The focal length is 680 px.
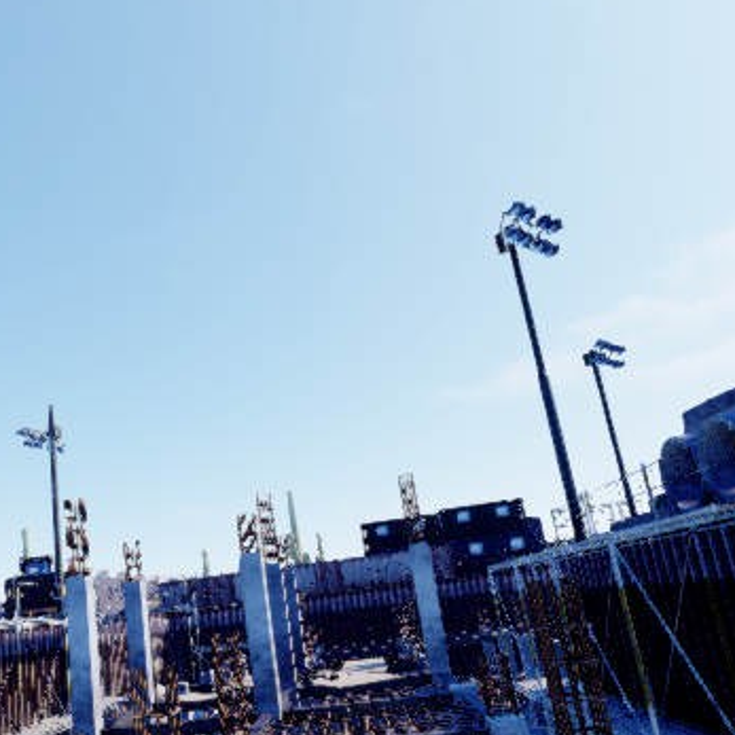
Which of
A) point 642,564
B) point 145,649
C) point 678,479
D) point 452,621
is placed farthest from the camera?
point 452,621

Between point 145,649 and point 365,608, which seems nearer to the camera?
point 145,649

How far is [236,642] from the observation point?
12547 mm

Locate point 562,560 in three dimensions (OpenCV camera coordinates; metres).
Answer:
(5.80, 6.18, 21.91)

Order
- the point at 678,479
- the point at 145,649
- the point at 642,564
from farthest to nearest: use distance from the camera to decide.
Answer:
the point at 145,649, the point at 642,564, the point at 678,479

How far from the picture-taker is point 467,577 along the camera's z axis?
46.3 m

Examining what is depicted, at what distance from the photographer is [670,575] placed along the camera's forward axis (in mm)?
15019

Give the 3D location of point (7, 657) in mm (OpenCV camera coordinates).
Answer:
(-13527, 10953, 22367)

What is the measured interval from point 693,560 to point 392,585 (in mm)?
34062

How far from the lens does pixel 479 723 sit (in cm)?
1460

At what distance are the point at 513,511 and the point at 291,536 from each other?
19214mm

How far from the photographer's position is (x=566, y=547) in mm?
15971

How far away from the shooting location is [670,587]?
50.2ft

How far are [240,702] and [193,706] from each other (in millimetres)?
10361

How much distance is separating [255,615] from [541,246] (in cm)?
1648

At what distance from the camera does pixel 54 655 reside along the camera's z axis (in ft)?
86.5

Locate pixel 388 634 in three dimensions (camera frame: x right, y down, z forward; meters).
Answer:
(1.14, 18.20, 44.69)

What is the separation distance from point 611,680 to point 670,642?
4.66m

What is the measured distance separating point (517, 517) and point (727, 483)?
3961 centimetres

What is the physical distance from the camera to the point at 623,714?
1636cm

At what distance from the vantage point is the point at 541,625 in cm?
820

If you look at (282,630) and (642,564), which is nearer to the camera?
(642,564)

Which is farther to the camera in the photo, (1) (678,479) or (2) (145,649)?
(2) (145,649)
